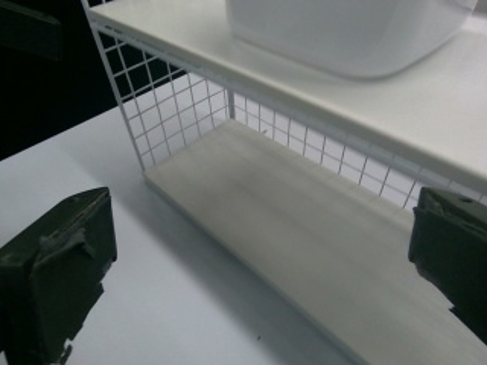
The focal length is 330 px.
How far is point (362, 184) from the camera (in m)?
0.362
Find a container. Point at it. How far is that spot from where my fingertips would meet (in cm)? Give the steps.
Where the fingertips would meet: at (259, 207), depth ≈ 11.2 cm
Container: at (344, 31), depth ≈ 15.3 cm
Ahead = object depth − fingertip depth = 15.3 − 11.2 = 4.1 cm
Right of the fingertips ≈ 4.3 cm
Down from the fingertips ≈ -7.9 cm
Distance = √(ahead² + right² + down²) = √(4.1² + 4.3² + (-7.9)²) = 9.9 cm
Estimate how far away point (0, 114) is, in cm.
78.1
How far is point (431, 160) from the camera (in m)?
0.123
